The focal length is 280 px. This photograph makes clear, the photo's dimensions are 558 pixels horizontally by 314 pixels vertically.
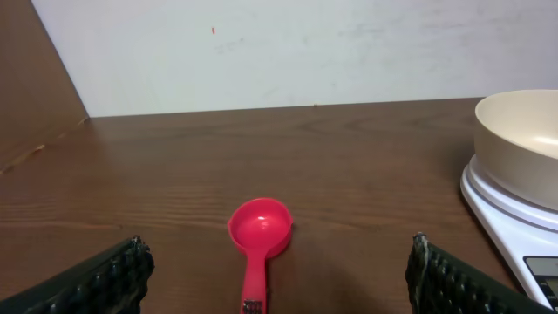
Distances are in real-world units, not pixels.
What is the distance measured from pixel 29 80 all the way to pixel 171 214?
0.45m

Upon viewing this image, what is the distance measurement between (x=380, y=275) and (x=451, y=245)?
0.08 m

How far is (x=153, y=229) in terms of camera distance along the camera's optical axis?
334mm

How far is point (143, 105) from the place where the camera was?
25.30 inches

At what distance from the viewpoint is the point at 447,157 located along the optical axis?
403 millimetres

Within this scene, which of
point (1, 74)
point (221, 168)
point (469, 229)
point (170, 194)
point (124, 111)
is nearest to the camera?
point (469, 229)

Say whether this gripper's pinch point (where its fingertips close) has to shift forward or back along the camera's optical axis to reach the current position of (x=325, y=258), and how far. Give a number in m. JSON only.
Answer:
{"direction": "forward", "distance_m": 0.184}

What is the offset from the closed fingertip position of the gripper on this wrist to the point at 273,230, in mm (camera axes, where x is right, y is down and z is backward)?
(-8, 45, -210)

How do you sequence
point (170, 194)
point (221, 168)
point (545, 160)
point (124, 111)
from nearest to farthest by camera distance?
point (545, 160) < point (170, 194) < point (221, 168) < point (124, 111)

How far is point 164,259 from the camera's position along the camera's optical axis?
0.30m

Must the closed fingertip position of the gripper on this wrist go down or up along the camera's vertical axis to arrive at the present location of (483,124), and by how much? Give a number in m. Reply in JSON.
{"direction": "up", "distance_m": 0.065}

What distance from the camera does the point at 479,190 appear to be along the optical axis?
11.69 inches

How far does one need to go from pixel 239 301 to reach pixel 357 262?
11.5 centimetres

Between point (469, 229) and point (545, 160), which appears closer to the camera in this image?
point (545, 160)

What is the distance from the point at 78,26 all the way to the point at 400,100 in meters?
0.67

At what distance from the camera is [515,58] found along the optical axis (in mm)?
524

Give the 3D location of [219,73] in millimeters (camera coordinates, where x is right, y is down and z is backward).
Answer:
(-129, -173, -588)

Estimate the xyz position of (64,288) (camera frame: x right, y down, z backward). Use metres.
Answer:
(-0.048, 0.029, -0.062)

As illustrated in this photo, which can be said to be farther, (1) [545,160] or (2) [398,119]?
(2) [398,119]

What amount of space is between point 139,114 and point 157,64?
0.448 feet

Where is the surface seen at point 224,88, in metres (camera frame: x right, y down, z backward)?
(-0.122, -0.147, -0.605)

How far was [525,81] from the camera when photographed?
546 mm

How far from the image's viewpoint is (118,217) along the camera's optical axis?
35.9 centimetres

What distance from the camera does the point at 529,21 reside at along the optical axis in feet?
1.61

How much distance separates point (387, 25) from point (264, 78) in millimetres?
251

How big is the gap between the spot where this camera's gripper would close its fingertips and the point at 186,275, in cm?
22.1

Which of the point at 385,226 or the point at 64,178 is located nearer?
the point at 385,226
